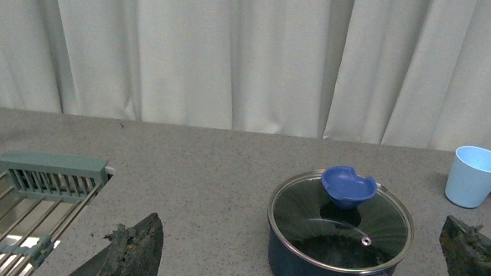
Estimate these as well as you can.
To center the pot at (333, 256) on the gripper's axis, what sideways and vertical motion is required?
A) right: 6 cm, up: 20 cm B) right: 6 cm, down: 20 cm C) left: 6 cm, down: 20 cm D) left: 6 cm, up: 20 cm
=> B)
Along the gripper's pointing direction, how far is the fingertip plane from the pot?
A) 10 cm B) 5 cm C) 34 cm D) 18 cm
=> D)
